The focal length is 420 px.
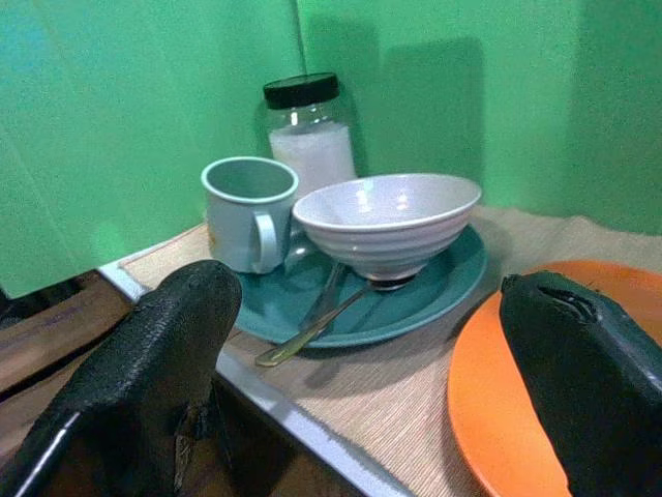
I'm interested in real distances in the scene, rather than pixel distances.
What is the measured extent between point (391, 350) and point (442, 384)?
40 millimetres

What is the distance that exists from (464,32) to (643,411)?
0.382 m

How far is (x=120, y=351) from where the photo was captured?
0.063 meters

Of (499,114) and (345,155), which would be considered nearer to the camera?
(499,114)

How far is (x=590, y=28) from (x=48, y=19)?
0.435m

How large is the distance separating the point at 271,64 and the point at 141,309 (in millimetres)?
462

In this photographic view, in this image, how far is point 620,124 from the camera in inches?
12.48

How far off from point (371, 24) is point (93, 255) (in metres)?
0.363

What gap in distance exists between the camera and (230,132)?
46.9cm

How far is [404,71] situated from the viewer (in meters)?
0.419

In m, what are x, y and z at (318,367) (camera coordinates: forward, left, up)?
(0.267, 0.010, -0.075)

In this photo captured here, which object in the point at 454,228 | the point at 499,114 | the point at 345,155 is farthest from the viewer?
the point at 345,155

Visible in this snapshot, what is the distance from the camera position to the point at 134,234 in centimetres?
44.1

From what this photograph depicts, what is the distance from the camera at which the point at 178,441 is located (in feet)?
0.227

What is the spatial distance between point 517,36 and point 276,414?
0.340 meters

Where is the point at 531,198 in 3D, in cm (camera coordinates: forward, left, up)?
(38.3, -18.0, 4.5)

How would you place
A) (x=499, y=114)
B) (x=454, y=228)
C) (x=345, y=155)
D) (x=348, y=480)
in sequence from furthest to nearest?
(x=345, y=155)
(x=499, y=114)
(x=454, y=228)
(x=348, y=480)

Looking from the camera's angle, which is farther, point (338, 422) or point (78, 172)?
point (78, 172)

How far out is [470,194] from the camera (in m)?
0.311

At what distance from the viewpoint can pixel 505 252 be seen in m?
0.355

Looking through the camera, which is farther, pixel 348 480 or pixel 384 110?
pixel 384 110

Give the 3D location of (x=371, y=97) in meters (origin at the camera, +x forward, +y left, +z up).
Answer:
(0.452, -0.041, 0.161)

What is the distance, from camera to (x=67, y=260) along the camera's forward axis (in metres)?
0.406
